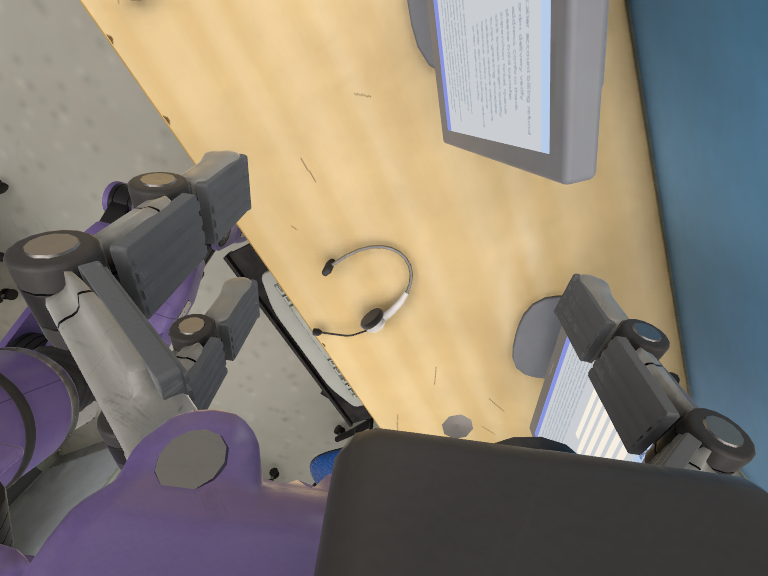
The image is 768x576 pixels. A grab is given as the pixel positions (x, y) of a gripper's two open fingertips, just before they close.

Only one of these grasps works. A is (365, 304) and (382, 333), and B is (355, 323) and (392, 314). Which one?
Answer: A

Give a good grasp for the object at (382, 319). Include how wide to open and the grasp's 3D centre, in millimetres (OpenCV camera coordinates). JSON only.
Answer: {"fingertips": [[380, 298], [410, 305]], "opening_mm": 59, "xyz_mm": [23, 27, 716]}

